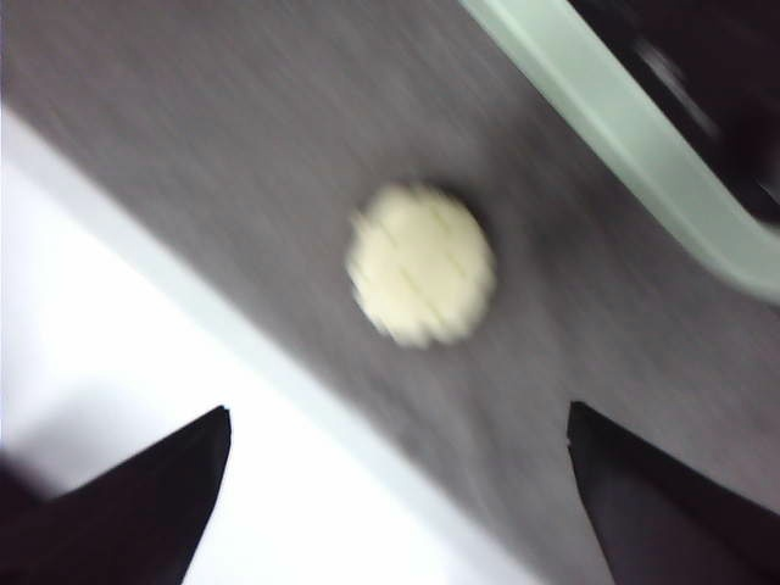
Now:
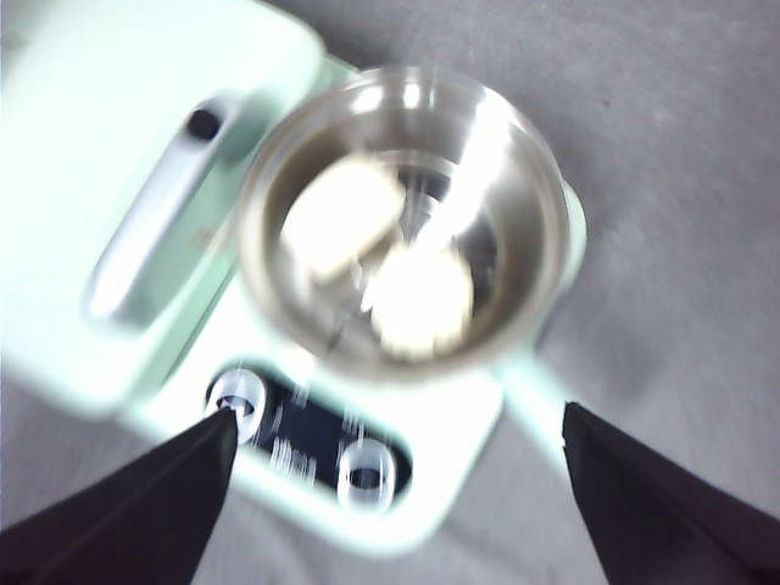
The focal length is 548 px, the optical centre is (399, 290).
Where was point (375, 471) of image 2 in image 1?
out of view
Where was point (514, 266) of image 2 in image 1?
out of view
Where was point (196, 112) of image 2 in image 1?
out of view
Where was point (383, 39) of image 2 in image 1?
out of view
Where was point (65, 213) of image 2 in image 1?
out of view
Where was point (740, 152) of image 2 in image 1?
out of view
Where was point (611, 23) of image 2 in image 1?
out of view
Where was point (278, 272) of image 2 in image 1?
out of view
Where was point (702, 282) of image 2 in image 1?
out of view
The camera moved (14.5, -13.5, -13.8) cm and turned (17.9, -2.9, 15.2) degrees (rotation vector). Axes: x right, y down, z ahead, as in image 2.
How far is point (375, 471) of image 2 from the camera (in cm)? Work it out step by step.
Match in image 1: out of view, so can't triangulate
Estimated depth ≈ 30.7 cm
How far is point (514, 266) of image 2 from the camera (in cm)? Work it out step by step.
Match in image 1: out of view, so can't triangulate
Estimated depth ≈ 27.0 cm
